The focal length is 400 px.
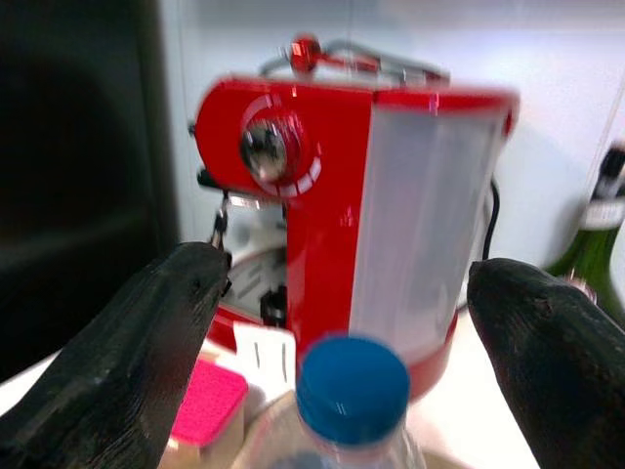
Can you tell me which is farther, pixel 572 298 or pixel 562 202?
pixel 562 202

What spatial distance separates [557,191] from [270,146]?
1.028ft

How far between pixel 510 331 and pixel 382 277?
0.715 feet

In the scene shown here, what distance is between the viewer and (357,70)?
14.78 inches

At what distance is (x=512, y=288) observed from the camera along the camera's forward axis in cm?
8.1

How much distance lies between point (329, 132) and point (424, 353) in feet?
0.669

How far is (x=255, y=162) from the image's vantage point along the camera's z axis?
0.299 meters

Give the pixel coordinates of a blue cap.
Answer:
(352,390)

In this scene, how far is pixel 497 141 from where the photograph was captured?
11.65 inches

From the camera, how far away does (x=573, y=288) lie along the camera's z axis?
0.245 feet

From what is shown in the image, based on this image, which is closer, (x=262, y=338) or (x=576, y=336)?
(x=576, y=336)

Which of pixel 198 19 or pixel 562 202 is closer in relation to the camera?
pixel 562 202

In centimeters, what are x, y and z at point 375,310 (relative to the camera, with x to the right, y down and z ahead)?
(4.9, 6.3, 30.9)

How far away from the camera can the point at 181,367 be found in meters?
0.078

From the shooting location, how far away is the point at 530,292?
75 mm

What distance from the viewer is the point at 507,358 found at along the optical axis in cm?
8.1

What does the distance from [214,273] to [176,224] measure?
0.664m

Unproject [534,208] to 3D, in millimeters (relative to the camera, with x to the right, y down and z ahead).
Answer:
(241, -23, 429)
